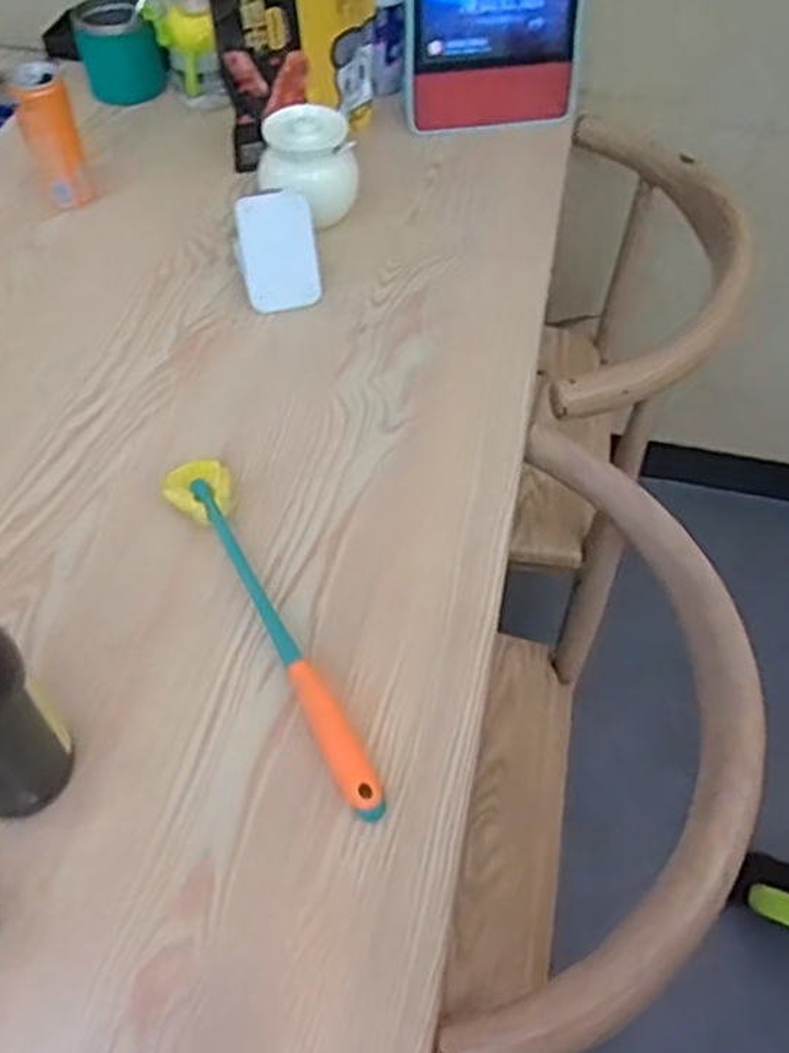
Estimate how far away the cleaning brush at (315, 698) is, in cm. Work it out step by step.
Edge pixels: (179, 465), (385, 809)
Actual size parallel to the image plane ~ 28.8 cm
Size in the image = sqrt((385 - 179)**2 + (809 - 465)**2) = 401 px
Focal length ~ 890 px
Distance from the camera = focal length * actual size / size in the image = 890 * 28.8 / 401 = 63.9 cm
